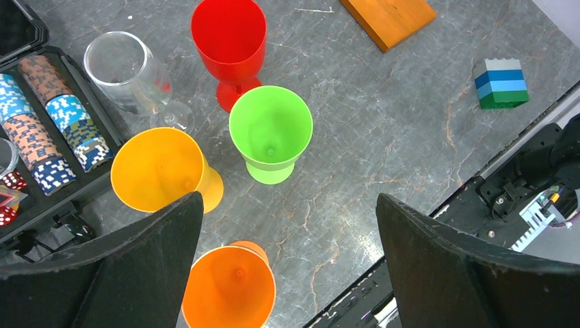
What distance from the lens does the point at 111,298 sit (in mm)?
73

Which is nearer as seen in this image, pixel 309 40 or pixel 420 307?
pixel 420 307

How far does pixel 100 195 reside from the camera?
42.2 cm

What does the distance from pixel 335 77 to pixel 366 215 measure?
0.760 feet

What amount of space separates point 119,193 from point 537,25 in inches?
29.39

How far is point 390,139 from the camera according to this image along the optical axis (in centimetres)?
48.1

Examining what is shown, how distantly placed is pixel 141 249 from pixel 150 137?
23.2 cm

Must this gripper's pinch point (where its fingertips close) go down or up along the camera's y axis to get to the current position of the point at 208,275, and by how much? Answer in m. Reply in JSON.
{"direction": "down", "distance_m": 0.102}

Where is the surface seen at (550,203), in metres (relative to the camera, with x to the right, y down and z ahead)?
(0.425, 0.064, 0.486)

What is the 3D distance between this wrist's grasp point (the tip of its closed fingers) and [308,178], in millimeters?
307

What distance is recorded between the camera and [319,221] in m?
0.444

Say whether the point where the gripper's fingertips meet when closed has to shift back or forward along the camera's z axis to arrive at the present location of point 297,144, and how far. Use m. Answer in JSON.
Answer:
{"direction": "forward", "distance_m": 0.196}

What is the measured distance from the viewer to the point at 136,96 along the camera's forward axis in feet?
0.981

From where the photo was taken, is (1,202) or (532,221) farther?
(532,221)

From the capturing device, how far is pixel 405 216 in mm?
112

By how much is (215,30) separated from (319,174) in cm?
24.5

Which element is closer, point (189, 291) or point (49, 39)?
point (189, 291)

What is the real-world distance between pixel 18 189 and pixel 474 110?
26.98 inches

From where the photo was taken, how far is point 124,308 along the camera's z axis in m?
0.079

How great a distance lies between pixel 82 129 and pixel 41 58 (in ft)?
0.392

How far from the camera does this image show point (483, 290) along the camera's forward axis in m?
0.067

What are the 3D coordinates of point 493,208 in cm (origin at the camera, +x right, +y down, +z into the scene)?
(31.2, 6.8, 46.0)

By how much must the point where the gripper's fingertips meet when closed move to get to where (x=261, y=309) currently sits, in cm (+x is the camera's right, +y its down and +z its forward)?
(-3.0, 12.1, 13.6)

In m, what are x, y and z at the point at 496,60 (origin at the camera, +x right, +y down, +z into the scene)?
(0.341, -0.176, 0.493)

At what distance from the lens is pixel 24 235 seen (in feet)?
1.194

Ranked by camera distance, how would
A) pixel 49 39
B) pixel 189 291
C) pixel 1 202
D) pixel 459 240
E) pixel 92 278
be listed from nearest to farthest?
1. pixel 92 278
2. pixel 459 240
3. pixel 189 291
4. pixel 1 202
5. pixel 49 39

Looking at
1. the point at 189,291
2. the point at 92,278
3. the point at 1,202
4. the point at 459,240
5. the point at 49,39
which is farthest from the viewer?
the point at 49,39
